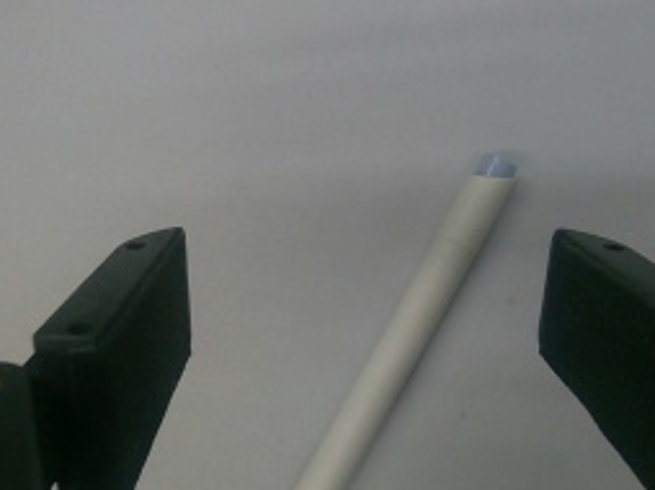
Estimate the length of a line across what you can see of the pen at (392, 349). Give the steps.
True size ≈ 1.2 cm
Edge pixels: (380, 342), (416, 363)
Size in pixels = √((416 - 380)² + (363 - 342)²) = 42 px
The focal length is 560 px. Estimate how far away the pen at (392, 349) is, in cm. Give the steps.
Depth = focal length · true size / size in pixels = 560 · 1.2 / 42 = 16.0 cm
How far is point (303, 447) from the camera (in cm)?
16.8
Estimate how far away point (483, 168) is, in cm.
16.4
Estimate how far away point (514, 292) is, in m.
0.158
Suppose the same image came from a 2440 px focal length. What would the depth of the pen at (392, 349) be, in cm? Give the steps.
Depth = focal length · true size / size in pixels = 2440 · 1.2 / 42 = 69.7 cm
